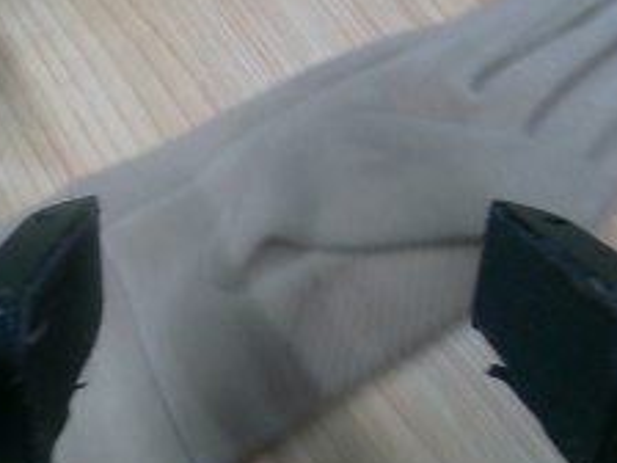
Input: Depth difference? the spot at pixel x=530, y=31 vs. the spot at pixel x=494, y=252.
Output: 9.9 centimeters
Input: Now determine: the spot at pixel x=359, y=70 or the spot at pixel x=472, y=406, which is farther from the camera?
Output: the spot at pixel x=359, y=70
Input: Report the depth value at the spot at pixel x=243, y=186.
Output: 17.4 centimeters
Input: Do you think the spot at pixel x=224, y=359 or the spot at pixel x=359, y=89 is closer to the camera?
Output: the spot at pixel x=224, y=359
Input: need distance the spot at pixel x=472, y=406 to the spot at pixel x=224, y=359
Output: 6.2 centimeters
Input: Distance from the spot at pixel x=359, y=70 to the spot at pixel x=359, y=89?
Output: 0.7 centimeters
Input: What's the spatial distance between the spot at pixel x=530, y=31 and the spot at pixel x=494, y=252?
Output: 12.6 centimeters
